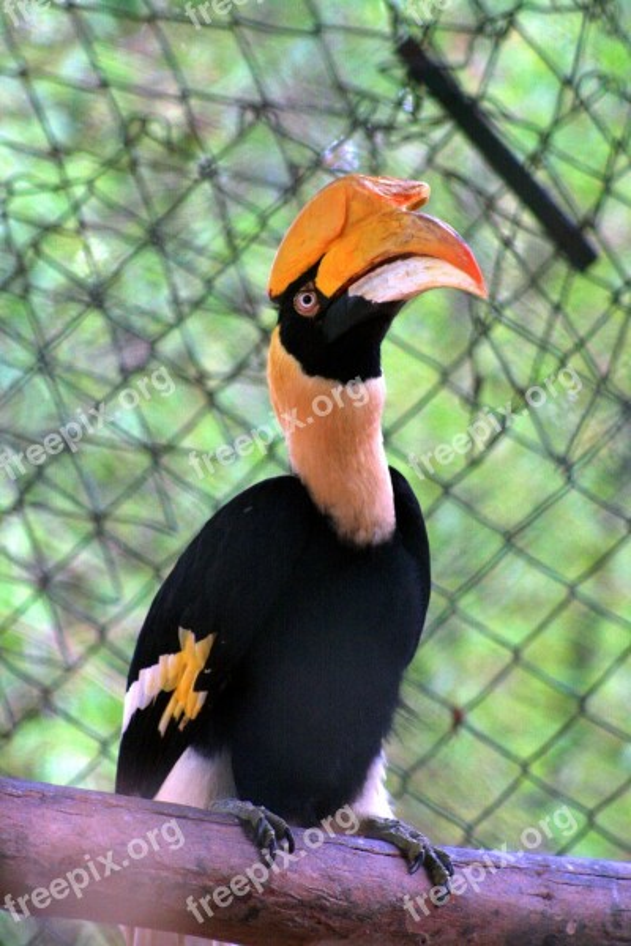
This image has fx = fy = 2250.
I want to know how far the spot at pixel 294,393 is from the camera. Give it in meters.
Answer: 2.102 meters
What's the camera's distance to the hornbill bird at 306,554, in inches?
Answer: 83.0 inches
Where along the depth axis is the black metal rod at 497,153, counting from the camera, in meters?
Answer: 2.332 meters
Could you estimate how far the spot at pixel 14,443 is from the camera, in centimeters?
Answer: 240.0 centimeters
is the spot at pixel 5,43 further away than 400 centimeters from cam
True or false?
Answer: false
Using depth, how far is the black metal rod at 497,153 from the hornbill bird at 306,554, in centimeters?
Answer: 50.4 centimeters
